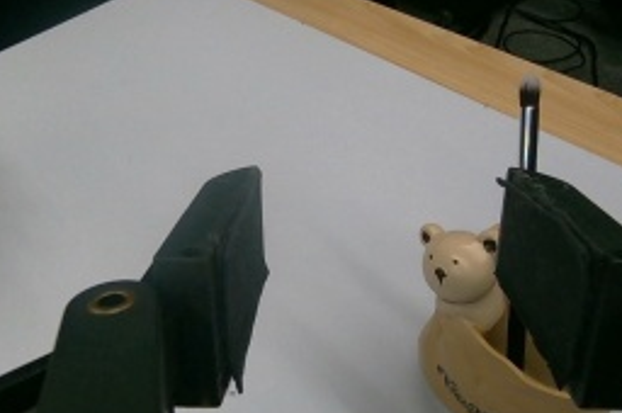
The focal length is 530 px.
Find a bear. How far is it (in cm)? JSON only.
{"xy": [460, 253], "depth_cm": 18.5}
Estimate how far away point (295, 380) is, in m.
0.264
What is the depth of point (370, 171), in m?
0.361
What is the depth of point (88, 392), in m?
0.053
